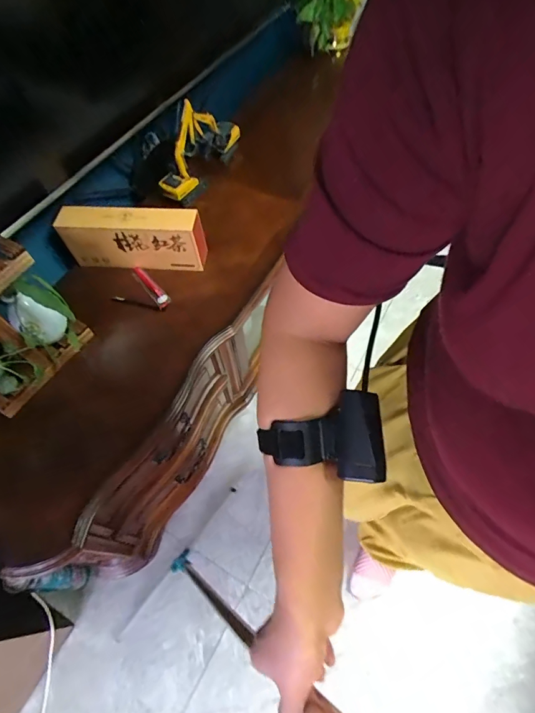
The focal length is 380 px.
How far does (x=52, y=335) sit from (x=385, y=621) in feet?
3.583

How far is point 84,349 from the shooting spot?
0.902 metres

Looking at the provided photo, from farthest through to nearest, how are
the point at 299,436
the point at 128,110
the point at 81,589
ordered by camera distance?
the point at 81,589, the point at 128,110, the point at 299,436

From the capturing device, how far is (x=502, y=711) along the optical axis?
0.934 meters

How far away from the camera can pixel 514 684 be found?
954 mm

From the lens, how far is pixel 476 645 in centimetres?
99.5

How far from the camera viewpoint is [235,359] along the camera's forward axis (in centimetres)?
114.8

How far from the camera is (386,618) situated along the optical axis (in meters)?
1.011

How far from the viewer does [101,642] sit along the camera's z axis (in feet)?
3.395

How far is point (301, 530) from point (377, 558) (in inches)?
34.93

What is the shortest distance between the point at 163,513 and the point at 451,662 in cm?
84.8

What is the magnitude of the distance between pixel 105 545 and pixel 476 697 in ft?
3.236

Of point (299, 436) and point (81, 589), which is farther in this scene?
point (81, 589)

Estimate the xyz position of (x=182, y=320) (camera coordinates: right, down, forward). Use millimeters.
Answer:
(-233, -100, 1044)

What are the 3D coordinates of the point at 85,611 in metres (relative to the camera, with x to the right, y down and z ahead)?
(-0.512, 0.715, 1.072)

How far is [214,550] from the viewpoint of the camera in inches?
44.03

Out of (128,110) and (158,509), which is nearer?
(128,110)

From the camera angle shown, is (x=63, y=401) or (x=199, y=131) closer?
(x=63, y=401)

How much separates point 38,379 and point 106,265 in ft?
1.176

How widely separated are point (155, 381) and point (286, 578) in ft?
2.793

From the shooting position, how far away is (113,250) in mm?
951

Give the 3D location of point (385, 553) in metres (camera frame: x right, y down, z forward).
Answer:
(0.320, 0.536, 1.040)

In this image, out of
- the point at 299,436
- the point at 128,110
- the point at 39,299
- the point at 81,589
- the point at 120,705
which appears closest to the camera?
the point at 299,436
